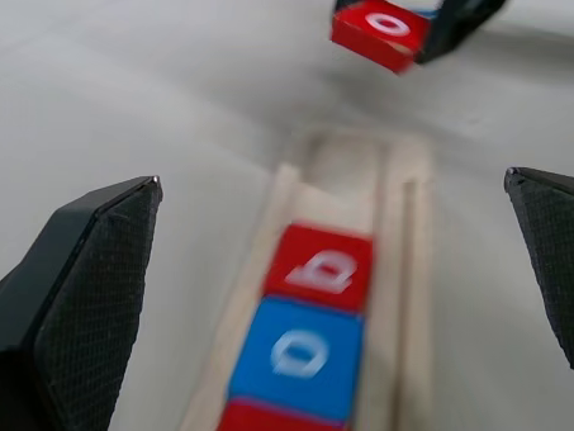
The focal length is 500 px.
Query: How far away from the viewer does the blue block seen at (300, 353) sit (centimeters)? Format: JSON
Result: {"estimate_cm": 13.5}
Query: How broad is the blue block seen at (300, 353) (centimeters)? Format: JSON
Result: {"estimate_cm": 3.1}
